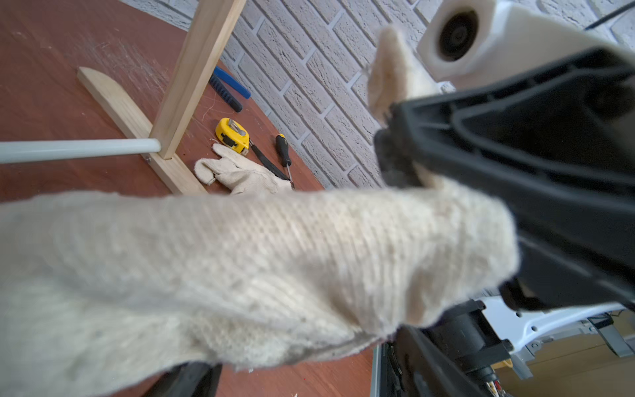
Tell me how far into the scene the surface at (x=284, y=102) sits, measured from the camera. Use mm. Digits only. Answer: 613
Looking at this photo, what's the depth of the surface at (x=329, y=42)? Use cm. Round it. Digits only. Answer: 54
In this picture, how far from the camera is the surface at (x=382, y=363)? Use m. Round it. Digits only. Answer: 0.32
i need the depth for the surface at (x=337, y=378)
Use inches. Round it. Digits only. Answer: 10
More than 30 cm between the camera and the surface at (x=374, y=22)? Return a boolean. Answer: true
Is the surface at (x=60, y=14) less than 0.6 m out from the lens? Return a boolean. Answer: true
